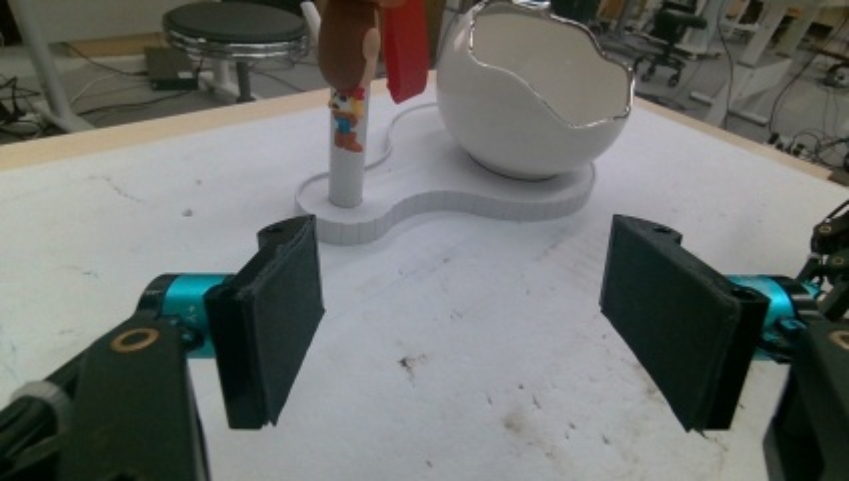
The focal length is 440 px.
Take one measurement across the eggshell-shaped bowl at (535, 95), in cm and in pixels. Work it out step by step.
Physical size ≈ 12.5 cm
Opposite edges: (442, 50), (616, 137)
Apparent size = √((616 − 442)² + (137 − 50)²) = 195 px
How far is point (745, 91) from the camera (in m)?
2.351
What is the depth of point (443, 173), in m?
0.304
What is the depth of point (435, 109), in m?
0.399
